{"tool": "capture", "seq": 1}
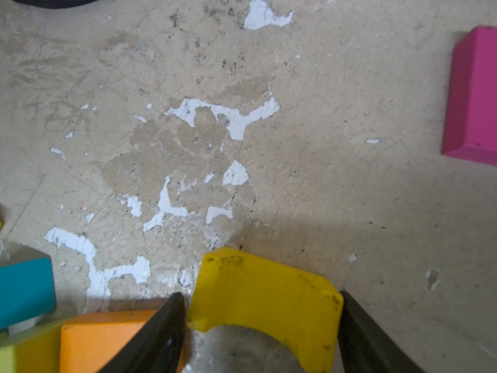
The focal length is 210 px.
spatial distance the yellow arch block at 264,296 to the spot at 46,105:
18 centimeters.
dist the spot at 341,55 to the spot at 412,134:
6 centimeters.
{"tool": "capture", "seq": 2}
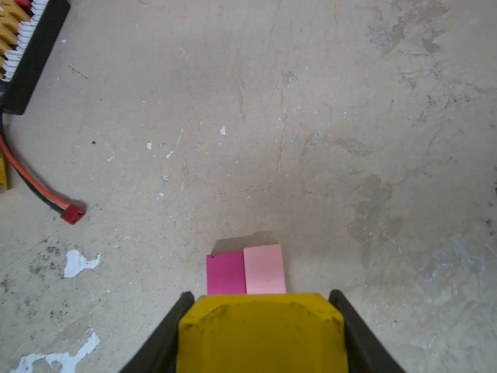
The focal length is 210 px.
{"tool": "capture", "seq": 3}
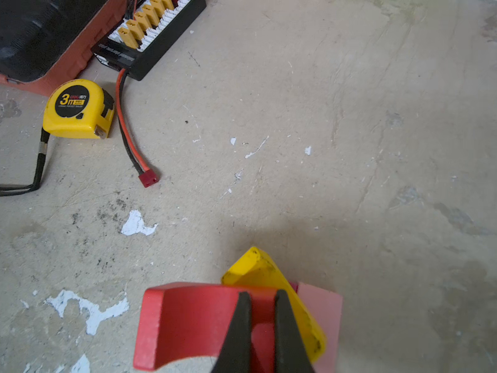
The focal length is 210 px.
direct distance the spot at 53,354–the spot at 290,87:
29 centimeters.
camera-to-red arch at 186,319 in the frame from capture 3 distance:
10 centimeters.
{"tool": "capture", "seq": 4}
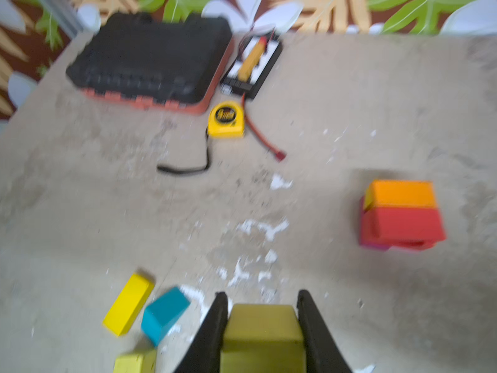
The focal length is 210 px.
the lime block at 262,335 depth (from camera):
7 centimeters.
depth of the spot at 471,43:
36 centimeters.
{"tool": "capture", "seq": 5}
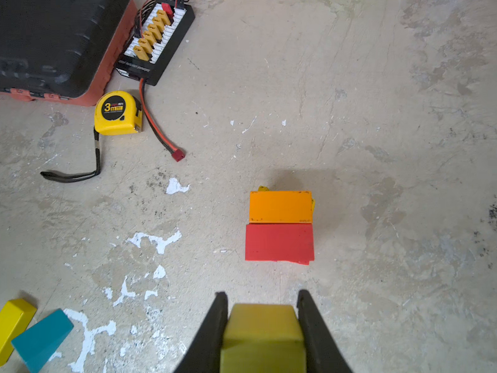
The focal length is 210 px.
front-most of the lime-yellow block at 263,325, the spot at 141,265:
The lime-yellow block at 263,325.
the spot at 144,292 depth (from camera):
25 centimeters.
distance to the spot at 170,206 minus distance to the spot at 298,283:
4 centimeters.
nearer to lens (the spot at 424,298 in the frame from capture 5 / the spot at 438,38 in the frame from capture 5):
The spot at 424,298 in the frame from capture 5.
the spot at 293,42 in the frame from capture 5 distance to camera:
31 centimeters.
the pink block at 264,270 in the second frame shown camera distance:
16 centimeters.
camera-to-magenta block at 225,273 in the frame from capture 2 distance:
16 centimeters.
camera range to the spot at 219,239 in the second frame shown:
18 centimeters.
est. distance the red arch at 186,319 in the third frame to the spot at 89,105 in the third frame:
21 centimeters.
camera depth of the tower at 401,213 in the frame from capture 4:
20 centimeters.
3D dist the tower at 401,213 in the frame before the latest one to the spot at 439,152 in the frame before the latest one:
16 centimeters.
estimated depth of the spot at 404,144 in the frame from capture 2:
19 centimeters.
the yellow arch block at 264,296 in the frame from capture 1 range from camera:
9 centimeters.
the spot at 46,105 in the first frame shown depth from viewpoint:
15 centimeters.
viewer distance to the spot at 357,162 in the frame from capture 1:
11 centimeters.
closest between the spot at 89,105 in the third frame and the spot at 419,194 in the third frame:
The spot at 419,194 in the third frame.
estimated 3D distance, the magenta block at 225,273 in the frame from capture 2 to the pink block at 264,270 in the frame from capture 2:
3 centimeters.
